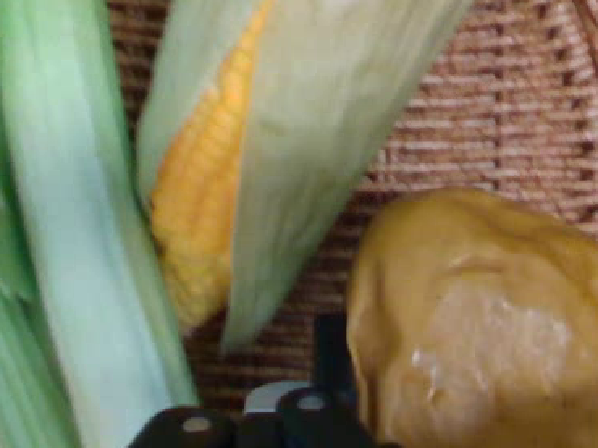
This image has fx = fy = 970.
**Is a yellow-brown potato visible? (Y/N)**
Y

**Point to a celery stalk, then give the depth in m. Answer not visible if you can't see it.**
column 67, row 190, 0.192 metres

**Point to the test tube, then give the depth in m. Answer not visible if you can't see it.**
not visible

**Do you think the surface at column 379, row 44 or the surface at column 80, row 46 is closer to the camera?**
The surface at column 379, row 44

